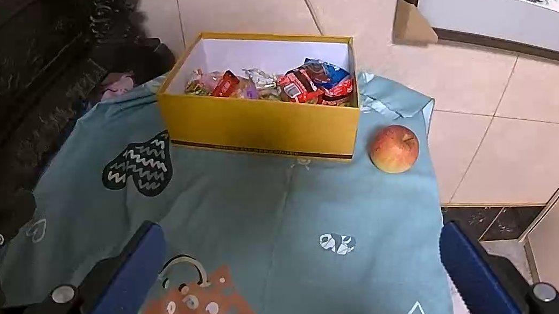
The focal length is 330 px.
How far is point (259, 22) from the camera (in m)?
0.687
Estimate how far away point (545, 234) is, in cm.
103.4
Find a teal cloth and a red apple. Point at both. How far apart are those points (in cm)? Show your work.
Teal cloth: pixel (309, 208), depth: about 49.1 cm
Red apple: pixel (395, 149), depth: about 50.2 cm
Gap in the image plane: about 16.0 cm
Depth gap = 50.2 - 49.1 = 1.1 cm
Straight-line distance = sqrt(gap in the image plane^2 + depth gap^2) = sqrt(16.0^2 + 1.1^2) = 16.0 cm
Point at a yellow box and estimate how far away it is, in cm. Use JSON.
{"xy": [263, 125], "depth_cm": 51.9}
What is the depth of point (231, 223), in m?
0.466
